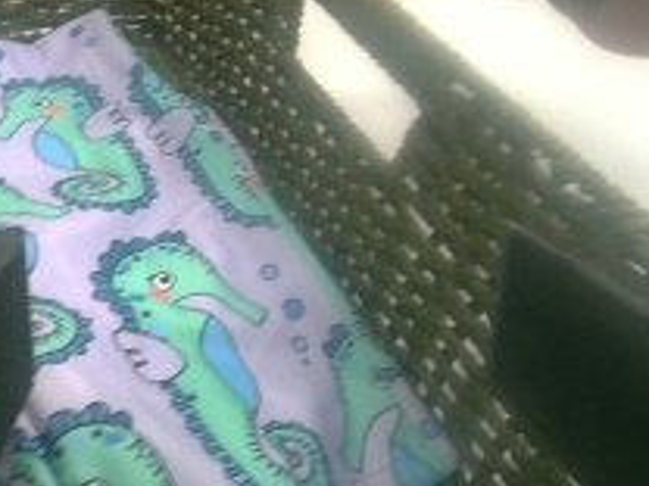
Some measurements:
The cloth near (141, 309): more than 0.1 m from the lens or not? Yes
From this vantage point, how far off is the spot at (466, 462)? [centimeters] The depth is 23.2 cm.
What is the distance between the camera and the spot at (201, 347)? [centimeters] Roughly 21.6 cm.
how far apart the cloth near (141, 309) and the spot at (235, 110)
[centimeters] Roughly 14.4 cm.
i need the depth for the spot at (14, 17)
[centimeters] Its depth is about 35.4 cm.
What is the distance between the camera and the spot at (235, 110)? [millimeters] Roughly 331 mm.
